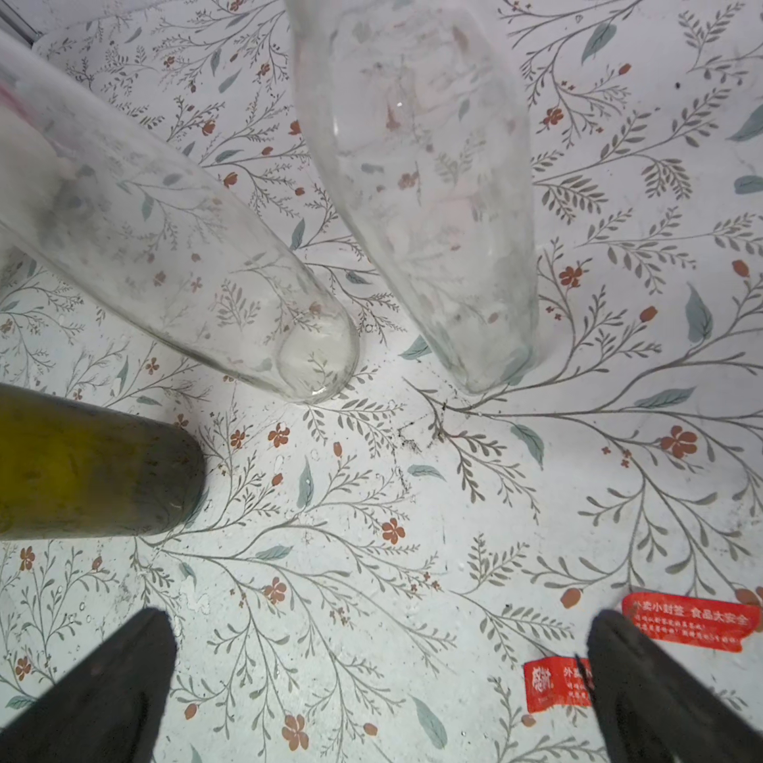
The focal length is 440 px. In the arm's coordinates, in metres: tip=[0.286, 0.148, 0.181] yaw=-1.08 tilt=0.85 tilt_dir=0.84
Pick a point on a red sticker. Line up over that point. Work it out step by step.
Red sticker: at (683, 622)
Going straight down, the gripper lands at: (493, 582)
Error right in the picture ≈ 0.089 m
Error up in the picture ≈ -0.014 m
Picture right, in the arm's axes = (cos(yaw), sin(yaw)) = (cos(-1.08), sin(-1.08)) = (0.471, -0.882)
Picture up, in the arm's axes = (-sin(yaw), cos(yaw)) = (0.882, 0.471)
Move = error right * picture right + error up * picture up = 0.089 * (0.471, -0.882) + (-0.014) * (0.882, 0.471) = (0.030, -0.085) m
New position = tip + move = (0.286, 0.148) + (0.030, -0.085) = (0.316, 0.063) m
Length of the move = sqrt(0.030^2 + (-0.085)^2) = 0.090 m
Lined up to begin with (within 0.02 m)? 0.090 >= 0.02, so no
